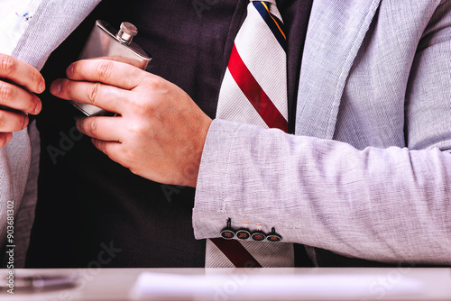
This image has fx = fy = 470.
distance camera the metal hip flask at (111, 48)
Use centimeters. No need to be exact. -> 48 centimeters
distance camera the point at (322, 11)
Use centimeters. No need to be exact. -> 56 centimeters
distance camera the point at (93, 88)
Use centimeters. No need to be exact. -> 47 centimeters
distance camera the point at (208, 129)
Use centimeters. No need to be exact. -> 49 centimeters
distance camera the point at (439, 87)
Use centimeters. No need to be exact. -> 51 centimeters
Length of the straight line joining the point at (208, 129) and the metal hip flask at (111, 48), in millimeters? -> 131 millimeters
